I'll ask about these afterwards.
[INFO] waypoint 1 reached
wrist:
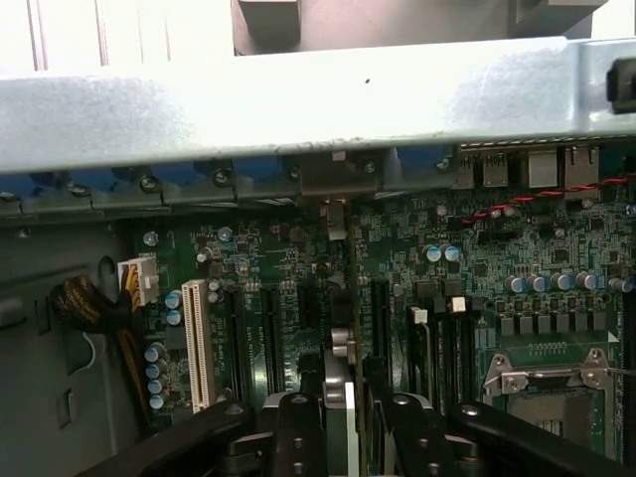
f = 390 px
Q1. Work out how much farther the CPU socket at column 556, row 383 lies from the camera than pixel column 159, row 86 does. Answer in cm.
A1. Approximately 15.6cm.

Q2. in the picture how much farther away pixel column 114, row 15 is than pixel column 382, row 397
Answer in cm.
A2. Approximately 11.6cm.

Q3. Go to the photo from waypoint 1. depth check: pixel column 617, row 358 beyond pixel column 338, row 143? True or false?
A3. True.

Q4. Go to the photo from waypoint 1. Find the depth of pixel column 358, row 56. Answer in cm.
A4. Approximately 6.5cm.

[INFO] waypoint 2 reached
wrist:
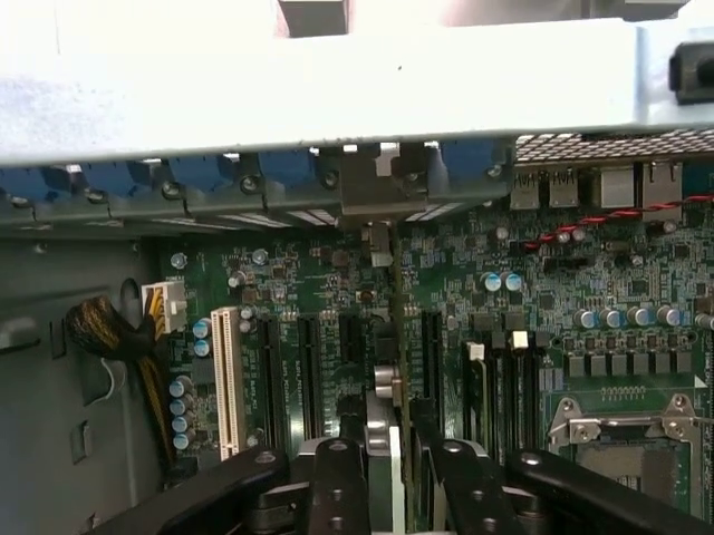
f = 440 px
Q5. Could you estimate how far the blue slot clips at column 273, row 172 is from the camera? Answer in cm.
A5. Approximately 9.8cm.

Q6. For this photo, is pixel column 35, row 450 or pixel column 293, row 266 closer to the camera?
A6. Pixel column 35, row 450.

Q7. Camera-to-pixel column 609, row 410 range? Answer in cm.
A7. Approximately 21.9cm.

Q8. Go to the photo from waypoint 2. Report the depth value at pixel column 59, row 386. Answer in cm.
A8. Approximately 15.9cm.

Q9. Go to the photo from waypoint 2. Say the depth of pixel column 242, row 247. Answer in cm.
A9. Approximately 22.1cm.

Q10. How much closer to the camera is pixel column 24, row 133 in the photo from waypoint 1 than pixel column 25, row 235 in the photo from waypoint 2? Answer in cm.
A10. 7.3cm.

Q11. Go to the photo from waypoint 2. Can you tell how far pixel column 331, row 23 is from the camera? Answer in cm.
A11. Approximately 20.8cm.

